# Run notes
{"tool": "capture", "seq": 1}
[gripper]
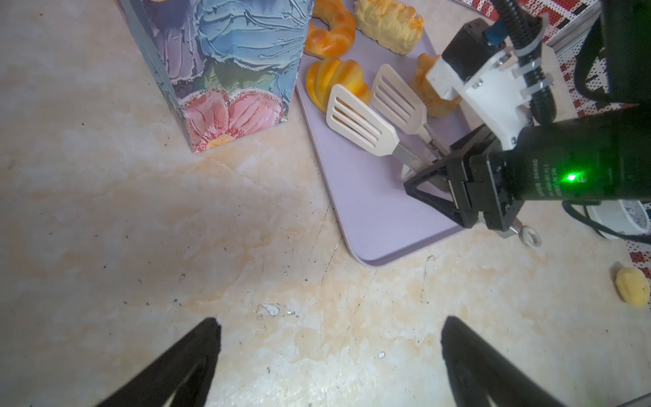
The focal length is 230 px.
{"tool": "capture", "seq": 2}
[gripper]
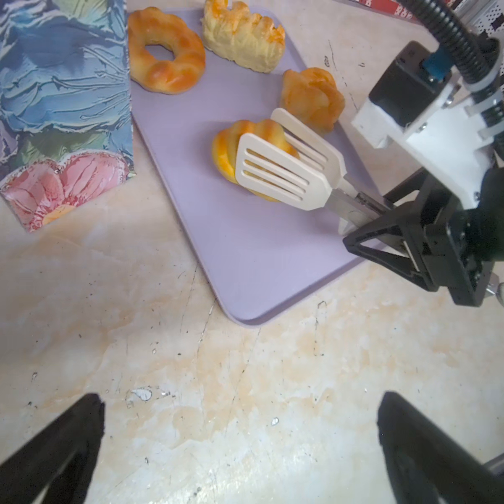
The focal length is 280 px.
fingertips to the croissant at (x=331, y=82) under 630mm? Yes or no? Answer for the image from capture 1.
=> Yes
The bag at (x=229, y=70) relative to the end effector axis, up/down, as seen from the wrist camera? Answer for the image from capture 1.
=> 93mm up
